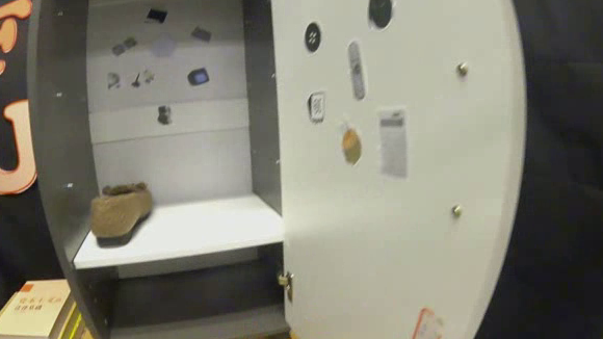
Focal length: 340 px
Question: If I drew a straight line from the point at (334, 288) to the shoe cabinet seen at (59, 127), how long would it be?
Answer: 453 mm

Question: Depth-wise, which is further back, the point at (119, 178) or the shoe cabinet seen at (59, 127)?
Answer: the point at (119, 178)

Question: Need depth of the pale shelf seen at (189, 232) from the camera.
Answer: 493 mm

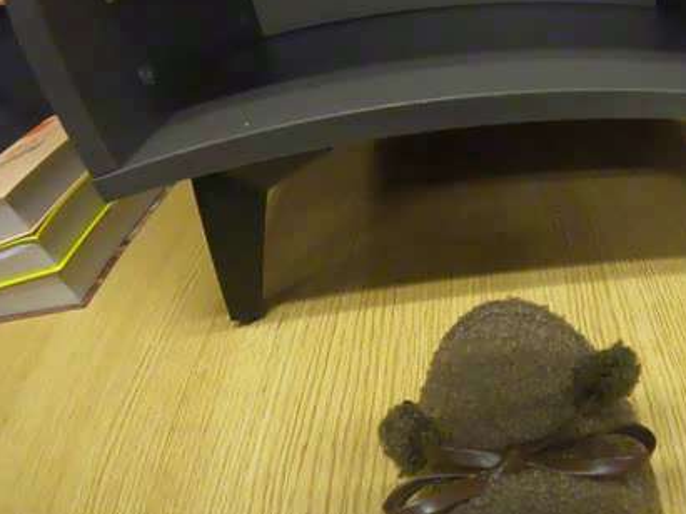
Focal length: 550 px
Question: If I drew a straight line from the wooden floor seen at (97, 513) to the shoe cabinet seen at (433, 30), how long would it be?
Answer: 352 mm

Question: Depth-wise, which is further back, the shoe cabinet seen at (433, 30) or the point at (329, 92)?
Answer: the shoe cabinet seen at (433, 30)

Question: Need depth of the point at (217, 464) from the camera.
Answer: 214 mm

